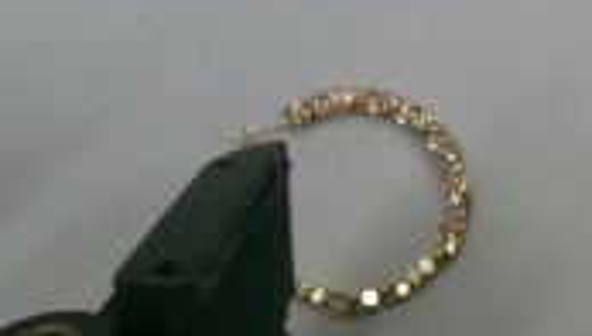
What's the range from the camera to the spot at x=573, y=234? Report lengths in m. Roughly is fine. 0.13 meters.
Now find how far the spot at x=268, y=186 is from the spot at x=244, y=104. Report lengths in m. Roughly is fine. 0.06 meters.
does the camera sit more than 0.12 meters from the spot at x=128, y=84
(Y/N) Y.
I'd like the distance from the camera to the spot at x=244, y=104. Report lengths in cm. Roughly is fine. 15 centimeters.
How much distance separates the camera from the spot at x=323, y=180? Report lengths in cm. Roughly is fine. 14 centimeters.
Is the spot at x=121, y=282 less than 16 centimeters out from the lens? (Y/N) Y.
